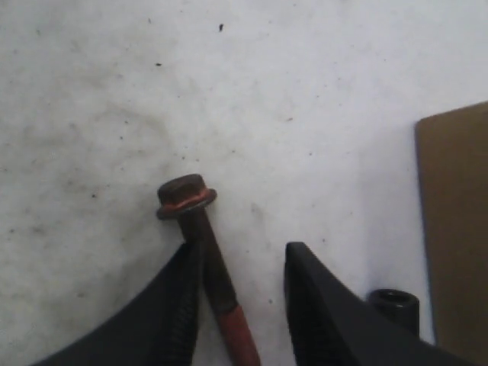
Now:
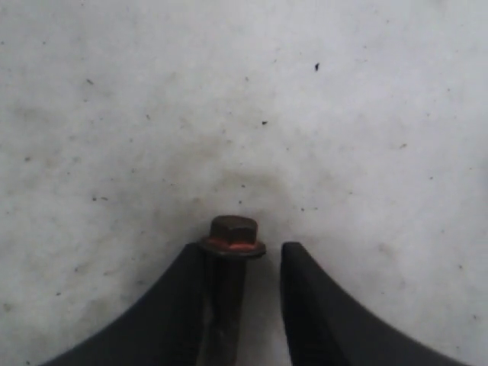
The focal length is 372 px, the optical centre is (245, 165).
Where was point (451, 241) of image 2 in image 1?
[320, 217]
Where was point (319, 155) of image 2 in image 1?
[209, 111]
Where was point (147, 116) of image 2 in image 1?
[39, 31]
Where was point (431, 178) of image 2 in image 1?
[311, 155]
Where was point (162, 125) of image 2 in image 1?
[53, 44]
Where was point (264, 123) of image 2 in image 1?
[158, 64]
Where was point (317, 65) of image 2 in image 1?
[221, 26]
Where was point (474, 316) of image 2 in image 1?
hidden
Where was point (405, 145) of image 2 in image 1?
[292, 120]
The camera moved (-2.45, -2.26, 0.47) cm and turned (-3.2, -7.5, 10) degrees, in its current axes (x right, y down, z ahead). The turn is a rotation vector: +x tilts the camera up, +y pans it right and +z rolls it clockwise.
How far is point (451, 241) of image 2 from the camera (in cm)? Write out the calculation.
Match in image 1: (320, 217)
Lens distortion: small
Corrected for the turn = (320, 217) rotated by (3.2, 7.5, -10) degrees = (378, 179)
Shift in x = 378 - 451 = -73 px
Pixels from centre = 378 - 245 = 133 px
Depth = (focal length * move right - pixels from centre * move ahead) / shift = (372 * (-2.45) - 133 * 0.47) / (-73) = (-911.4 - 62.51) / (-73) = -973.91 / (-73) = 13.3 cm
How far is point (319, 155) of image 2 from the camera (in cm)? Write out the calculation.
Match in image 1: (209, 111)
Lens distortion: small
Corrected for the turn = (209, 111) rotated by (3.2, 7.5, -10) degrees = (247, 93)
Shift in x = 247 - 319 = -72 px
Pixels from centre = 247 - 245 = 2 px
Depth = (focal length * move right - pixels from centre * move ahead) / shift = (372 * (-2.45) - 2 * 0.47) / (-72) = (-911.4 - 0.94) / (-72) = -912.34 / (-72) = 12.7 cm
